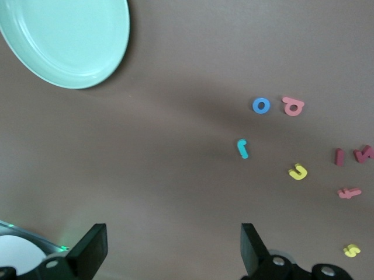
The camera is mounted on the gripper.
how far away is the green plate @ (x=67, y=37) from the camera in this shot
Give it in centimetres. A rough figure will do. 34
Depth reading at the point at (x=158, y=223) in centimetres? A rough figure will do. 46
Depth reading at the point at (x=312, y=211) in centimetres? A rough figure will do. 41
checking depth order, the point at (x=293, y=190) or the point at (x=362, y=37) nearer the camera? point at (x=362, y=37)
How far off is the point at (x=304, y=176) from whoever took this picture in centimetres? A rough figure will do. 37
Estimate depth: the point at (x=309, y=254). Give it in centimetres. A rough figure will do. 45
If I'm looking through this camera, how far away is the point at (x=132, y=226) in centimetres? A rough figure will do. 48
